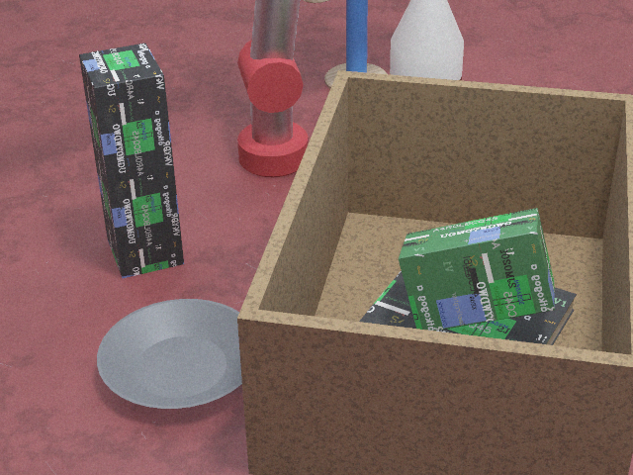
Range to the spot at <33, 140>?

139.0 cm.

What's the range from the camera to the box at <134, 157>?

108.8 cm.

Which is at a greater distance from the camera, the spot at <303, 412> or the plate at <173, 354>?

The plate at <173, 354>.

Which is further off, the spot at <539, 120> or the spot at <355, 427>?

The spot at <539, 120>.

